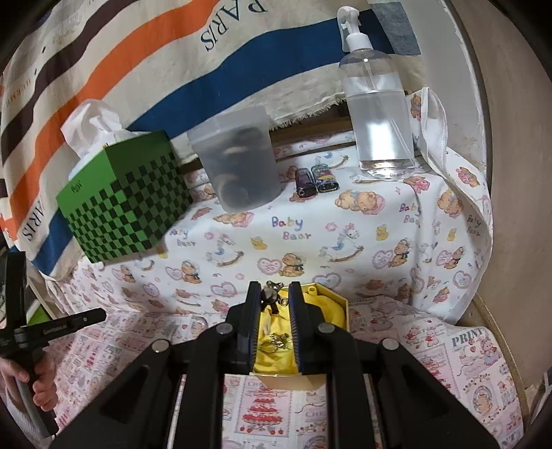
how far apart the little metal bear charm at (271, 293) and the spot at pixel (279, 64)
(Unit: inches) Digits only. 9.3
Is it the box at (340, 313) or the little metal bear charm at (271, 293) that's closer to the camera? little metal bear charm
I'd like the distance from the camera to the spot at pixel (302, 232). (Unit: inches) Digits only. 8.1
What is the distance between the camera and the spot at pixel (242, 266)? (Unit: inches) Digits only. 9.7
